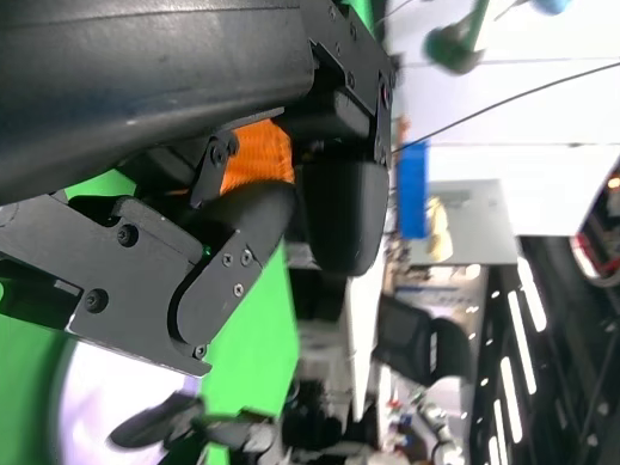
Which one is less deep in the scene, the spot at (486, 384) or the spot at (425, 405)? the spot at (425, 405)
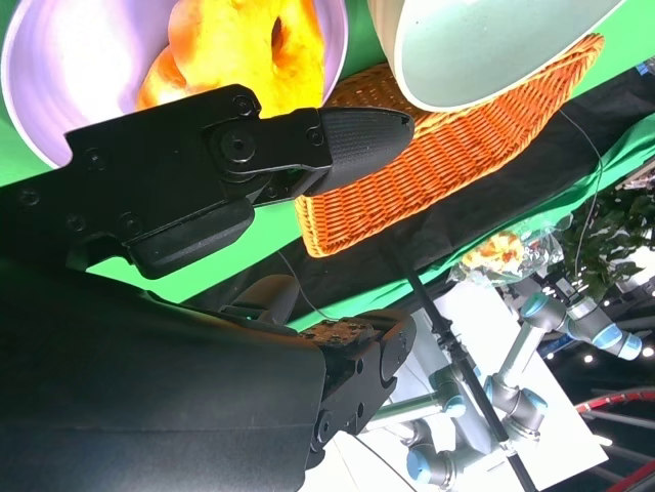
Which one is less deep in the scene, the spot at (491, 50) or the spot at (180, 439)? the spot at (180, 439)
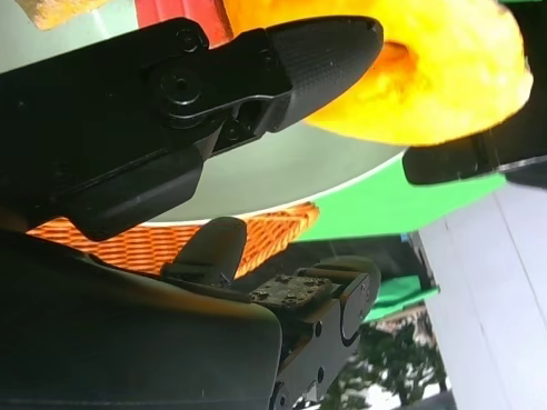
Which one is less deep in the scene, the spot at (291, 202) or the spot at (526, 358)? the spot at (291, 202)
